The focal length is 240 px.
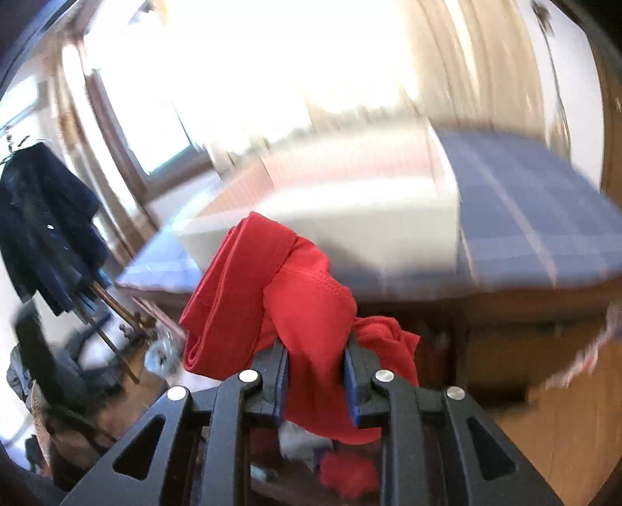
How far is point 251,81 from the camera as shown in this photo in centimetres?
53.5

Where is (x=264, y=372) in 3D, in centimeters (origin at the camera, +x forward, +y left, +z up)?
(8.0, 1.8, -3.8)

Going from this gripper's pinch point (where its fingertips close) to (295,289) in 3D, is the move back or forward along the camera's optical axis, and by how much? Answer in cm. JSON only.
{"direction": "back", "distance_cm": 2.6}

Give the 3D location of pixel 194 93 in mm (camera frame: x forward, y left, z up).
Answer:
(586, 417, 603)

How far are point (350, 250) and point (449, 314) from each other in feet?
0.35

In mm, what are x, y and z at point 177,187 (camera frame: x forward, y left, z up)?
(994, 677, 400)

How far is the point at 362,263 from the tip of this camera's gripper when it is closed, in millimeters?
103

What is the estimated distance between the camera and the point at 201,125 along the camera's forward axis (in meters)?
0.68

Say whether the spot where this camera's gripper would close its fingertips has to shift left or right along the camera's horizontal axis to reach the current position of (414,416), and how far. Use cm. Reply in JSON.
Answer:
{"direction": "right", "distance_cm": 2.8}

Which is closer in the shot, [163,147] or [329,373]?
[329,373]

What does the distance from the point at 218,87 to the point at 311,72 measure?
0.31 m

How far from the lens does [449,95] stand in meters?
0.42

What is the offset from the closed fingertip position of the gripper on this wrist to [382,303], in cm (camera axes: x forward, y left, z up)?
(6.8, -5.7, 0.7)

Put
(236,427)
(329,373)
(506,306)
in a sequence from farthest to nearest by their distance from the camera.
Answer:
(506,306), (329,373), (236,427)

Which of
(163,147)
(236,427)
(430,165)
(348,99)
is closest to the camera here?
(236,427)

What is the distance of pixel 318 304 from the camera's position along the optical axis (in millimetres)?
97

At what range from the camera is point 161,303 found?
38.4cm

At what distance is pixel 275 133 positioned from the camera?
665mm

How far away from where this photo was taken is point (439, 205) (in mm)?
142

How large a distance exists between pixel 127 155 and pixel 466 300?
5.500 feet

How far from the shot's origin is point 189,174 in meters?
0.92

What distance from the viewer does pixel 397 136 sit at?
345 mm

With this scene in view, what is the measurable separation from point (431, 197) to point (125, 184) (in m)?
1.58

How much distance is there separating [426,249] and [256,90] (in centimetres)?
69.5

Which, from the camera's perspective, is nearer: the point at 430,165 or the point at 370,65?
the point at 430,165

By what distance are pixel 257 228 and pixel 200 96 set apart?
833 mm
